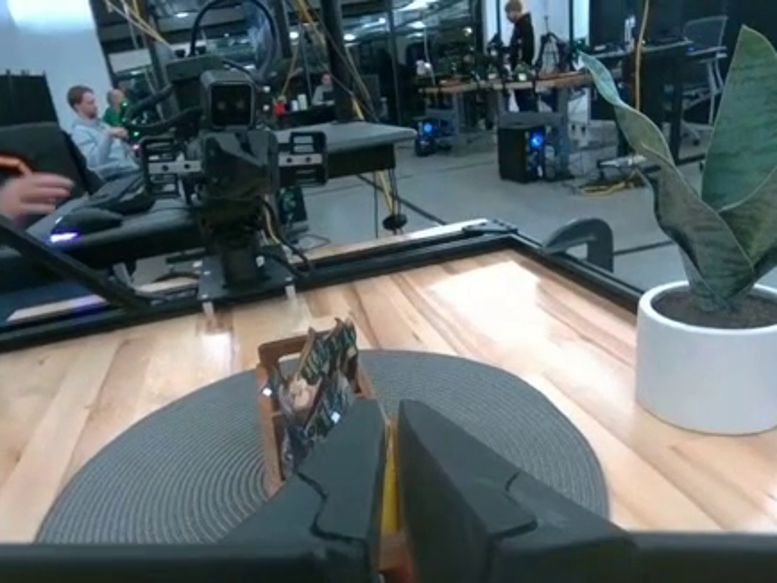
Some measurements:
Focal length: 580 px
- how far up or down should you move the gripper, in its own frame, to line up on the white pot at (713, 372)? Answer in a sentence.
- The gripper should go 9.9 centimetres down.
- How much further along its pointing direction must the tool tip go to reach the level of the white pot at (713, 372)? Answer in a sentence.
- It's 23.4 centimetres.
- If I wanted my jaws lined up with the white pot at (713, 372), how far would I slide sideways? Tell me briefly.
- Maybe 22.6 centimetres to the right.
